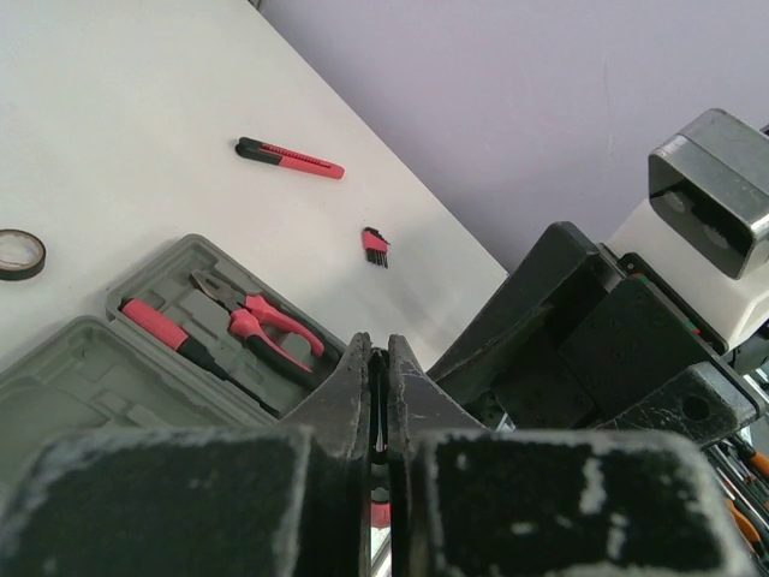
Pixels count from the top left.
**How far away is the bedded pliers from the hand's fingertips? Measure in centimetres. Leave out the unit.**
32

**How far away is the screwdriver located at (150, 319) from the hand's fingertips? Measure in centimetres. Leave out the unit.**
29

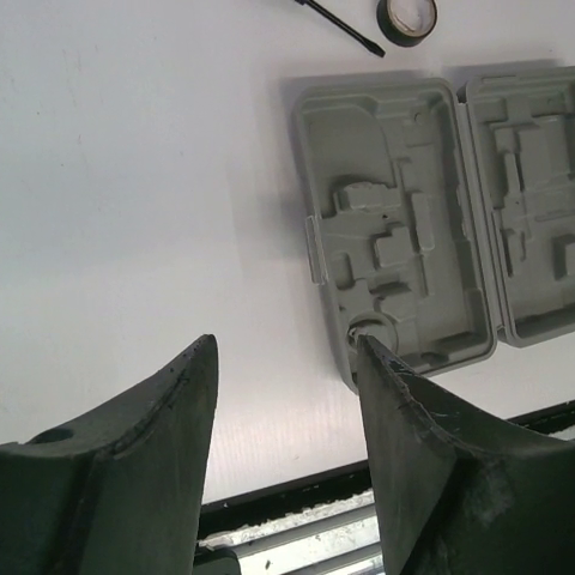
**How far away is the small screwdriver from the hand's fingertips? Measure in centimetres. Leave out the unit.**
27

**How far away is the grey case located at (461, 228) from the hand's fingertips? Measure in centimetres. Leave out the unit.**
23

